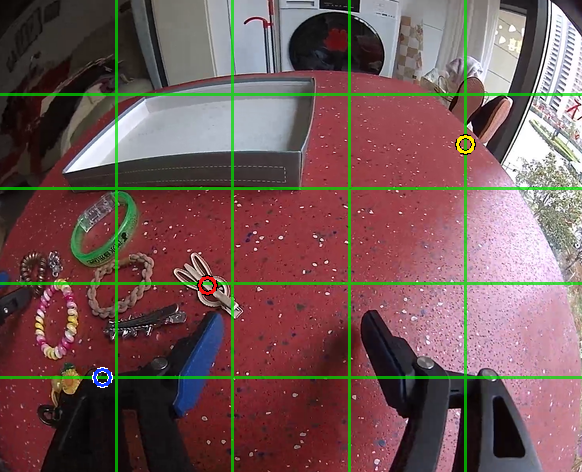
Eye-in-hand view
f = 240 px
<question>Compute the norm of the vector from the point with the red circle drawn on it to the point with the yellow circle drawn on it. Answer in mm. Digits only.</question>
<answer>352</answer>
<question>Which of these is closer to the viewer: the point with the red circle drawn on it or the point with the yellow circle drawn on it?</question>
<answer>point with the red circle drawn on it</answer>
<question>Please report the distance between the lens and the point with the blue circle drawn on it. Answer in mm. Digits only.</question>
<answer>54</answer>
